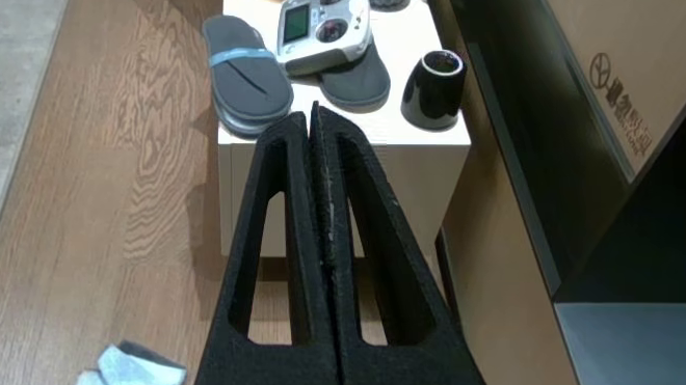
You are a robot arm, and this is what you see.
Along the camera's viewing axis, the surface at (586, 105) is 88.1 cm out.
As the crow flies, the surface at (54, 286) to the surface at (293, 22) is 66.7 cm.
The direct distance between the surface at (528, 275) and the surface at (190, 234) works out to 66.5 cm.
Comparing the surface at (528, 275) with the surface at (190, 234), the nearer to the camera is the surface at (528, 275).
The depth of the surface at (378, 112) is 105.1 cm.
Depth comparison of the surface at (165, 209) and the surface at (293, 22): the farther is the surface at (165, 209).
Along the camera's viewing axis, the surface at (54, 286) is 122.0 cm out.
